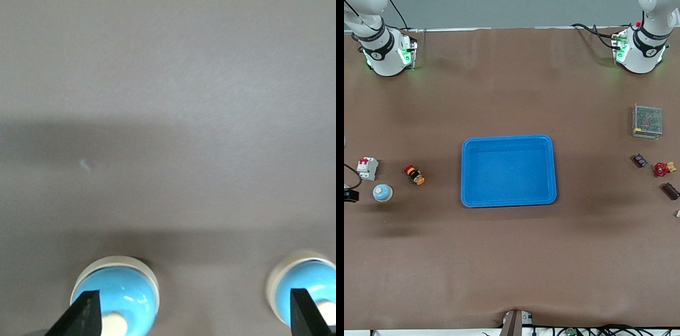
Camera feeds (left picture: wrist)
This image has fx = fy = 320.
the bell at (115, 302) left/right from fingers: 5 cm left
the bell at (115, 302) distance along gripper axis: 4 cm
